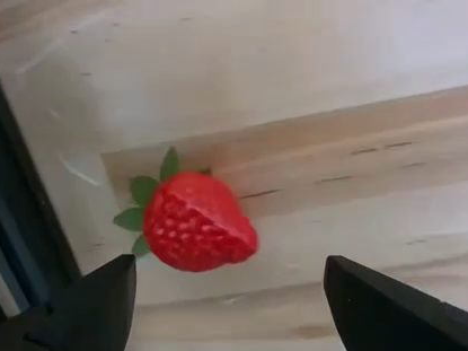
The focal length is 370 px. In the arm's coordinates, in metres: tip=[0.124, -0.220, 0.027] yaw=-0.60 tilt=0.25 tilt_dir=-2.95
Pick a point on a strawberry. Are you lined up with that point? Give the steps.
Strawberry: pixel (199, 231)
Going straight down, the gripper lands at: (232, 265)
Gap right in the image: about -0.011 m
Gap up in the image: about 0.011 m
Image right, in the arm's axes = (cos(yaw), sin(yaw)) = (cos(-0.60), sin(-0.60)) = (0.825, -0.565)
Image up, in the arm's axes = (-sin(yaw), cos(yaw)) = (0.565, 0.825)
Move = gap right * image right + gap up * image up = -0.011 * (0.825, -0.565) + 0.011 * (0.565, 0.825) = (-0.003, 0.015) m
Target = tip + move = (0.124, -0.220) + (-0.003, 0.015) = (0.121, -0.205) m
Length of the move = sqrt((-0.003)^2 + 0.015^2) = 0.015 m
Lined up (within 0.02 m)? 0.015 < 0.02, so yes
